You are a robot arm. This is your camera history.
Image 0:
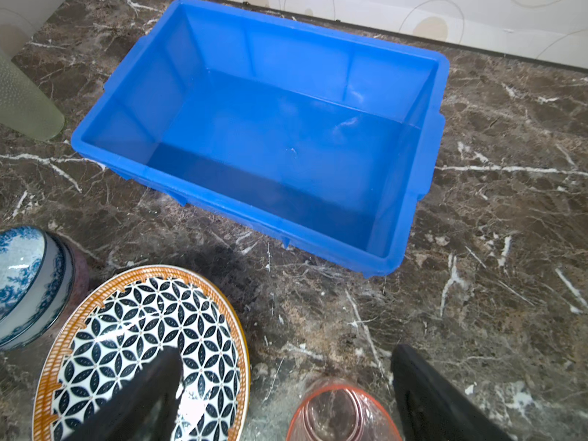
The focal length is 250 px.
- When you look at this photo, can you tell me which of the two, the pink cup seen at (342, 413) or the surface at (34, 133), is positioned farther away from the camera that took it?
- the surface at (34, 133)
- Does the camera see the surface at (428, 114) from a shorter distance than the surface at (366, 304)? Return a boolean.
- true
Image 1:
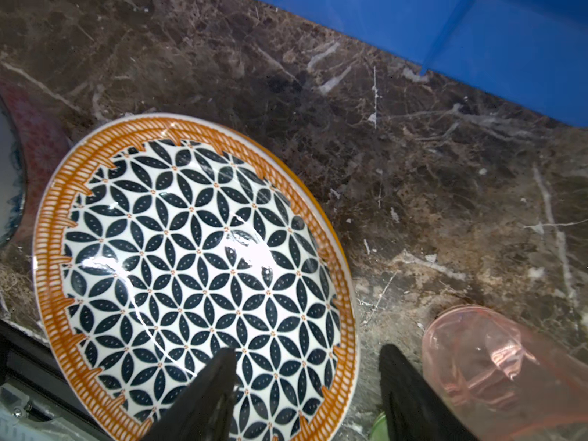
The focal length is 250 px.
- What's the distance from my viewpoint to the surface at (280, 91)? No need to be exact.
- approx. 17 cm
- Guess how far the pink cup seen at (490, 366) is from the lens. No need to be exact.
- approx. 16 cm
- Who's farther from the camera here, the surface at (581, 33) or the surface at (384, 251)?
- the surface at (384, 251)
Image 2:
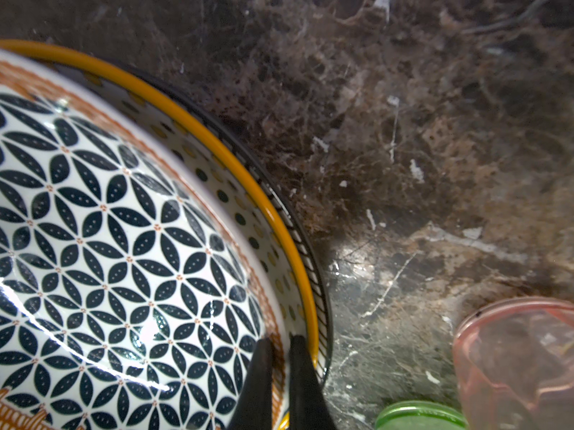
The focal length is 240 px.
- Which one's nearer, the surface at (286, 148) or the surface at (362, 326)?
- the surface at (286, 148)
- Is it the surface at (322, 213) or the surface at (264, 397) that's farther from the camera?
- the surface at (322, 213)
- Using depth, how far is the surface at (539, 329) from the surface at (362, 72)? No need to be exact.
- approx. 13 cm
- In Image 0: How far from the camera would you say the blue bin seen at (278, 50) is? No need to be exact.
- approx. 33 cm
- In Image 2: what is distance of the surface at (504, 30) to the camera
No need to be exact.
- approx. 8 cm
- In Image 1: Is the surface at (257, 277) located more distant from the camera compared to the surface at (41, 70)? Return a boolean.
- false
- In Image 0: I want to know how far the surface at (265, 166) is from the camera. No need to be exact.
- approx. 35 cm
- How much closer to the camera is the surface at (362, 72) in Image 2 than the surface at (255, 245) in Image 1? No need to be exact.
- 6 cm
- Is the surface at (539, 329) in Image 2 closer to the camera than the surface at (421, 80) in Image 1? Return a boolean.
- true
